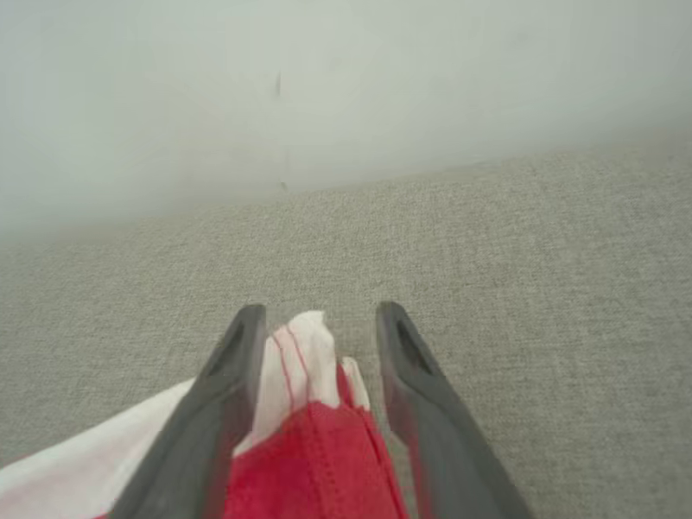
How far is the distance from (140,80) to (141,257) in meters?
0.180

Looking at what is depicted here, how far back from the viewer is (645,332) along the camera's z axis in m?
0.129

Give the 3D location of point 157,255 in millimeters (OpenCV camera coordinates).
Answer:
(-107, -2, 240)

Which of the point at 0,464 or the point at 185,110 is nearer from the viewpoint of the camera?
the point at 0,464

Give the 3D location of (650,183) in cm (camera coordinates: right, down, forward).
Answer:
(12.6, -3.1, 17.8)

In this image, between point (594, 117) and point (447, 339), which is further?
point (594, 117)

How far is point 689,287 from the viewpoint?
0.136 metres

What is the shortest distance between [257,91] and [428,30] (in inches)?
5.28

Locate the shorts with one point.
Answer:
[301, 480]

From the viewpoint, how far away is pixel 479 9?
0.958 feet

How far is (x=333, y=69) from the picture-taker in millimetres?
328

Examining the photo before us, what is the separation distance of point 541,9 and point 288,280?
0.248 meters

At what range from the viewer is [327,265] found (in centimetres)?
19.3

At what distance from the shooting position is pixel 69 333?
206 millimetres

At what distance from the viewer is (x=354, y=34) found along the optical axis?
1.016ft

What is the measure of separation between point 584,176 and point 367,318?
118 mm

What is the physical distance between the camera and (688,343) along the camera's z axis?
0.123m

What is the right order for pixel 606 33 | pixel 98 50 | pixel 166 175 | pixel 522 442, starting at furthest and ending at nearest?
pixel 166 175 > pixel 98 50 > pixel 606 33 > pixel 522 442
